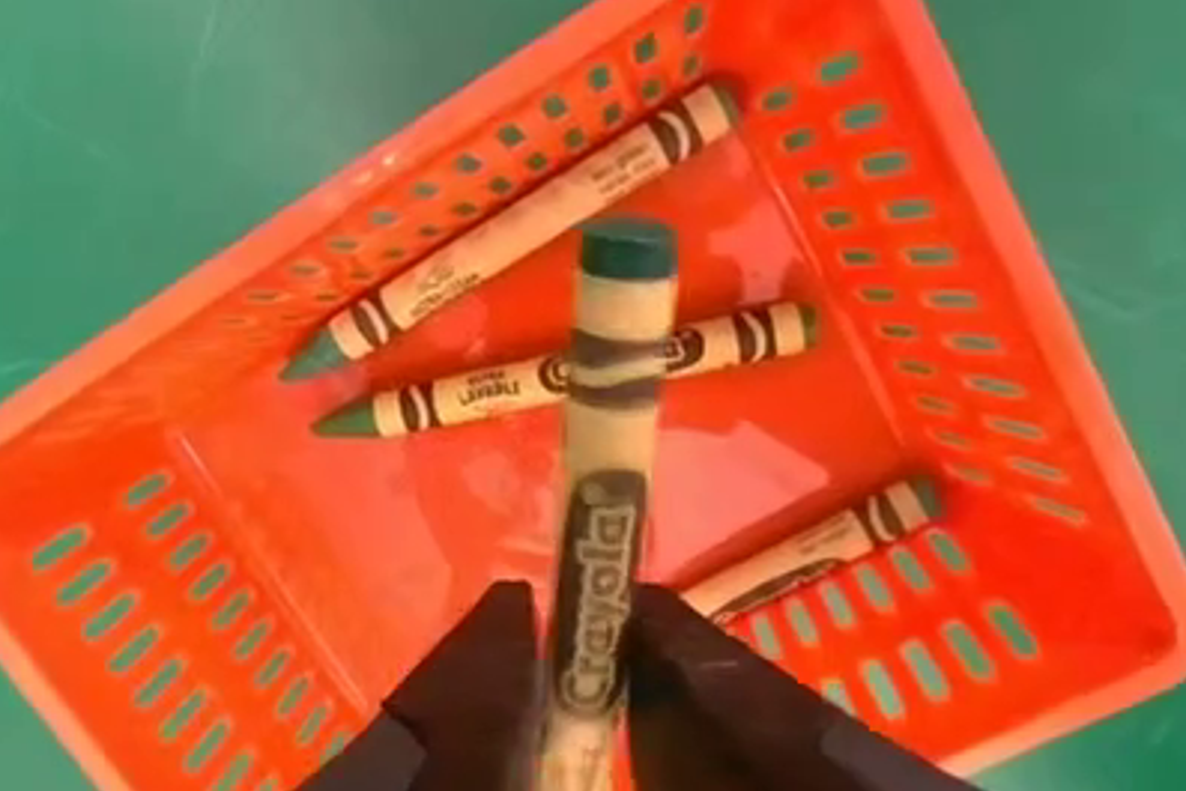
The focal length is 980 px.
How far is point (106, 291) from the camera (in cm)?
18.6
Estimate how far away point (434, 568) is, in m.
0.19
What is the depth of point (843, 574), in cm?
17.7
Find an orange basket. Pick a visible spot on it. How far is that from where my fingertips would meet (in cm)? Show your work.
Where the fingertips would meet: pixel (601, 640), depth ≈ 10.9 cm
Orange basket: pixel (1050, 541), depth ≈ 14.5 cm
Forward = object depth − fingertip depth = 14.5 − 10.9 = 3.6 cm
Right of the fingertips ≈ 7.1 cm
Down from the fingertips ≈ -0.8 cm
Straight-line distance = √(forward² + right² + down²) = √(3.6² + 7.1² + (-0.8)²) = 8.0 cm
